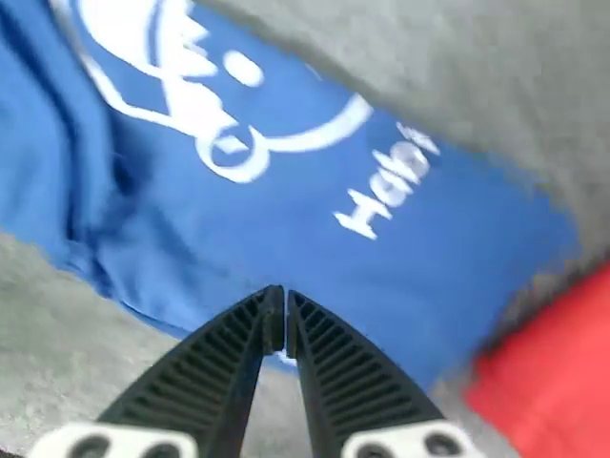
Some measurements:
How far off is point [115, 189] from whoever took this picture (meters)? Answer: 0.206 meters
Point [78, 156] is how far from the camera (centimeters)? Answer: 19.9 centimeters
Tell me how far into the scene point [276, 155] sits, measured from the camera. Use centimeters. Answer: 19.9 centimeters
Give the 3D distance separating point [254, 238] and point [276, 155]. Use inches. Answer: 1.7 inches
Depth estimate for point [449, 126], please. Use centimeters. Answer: 19.4 centimeters
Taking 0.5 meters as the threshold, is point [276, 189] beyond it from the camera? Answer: No
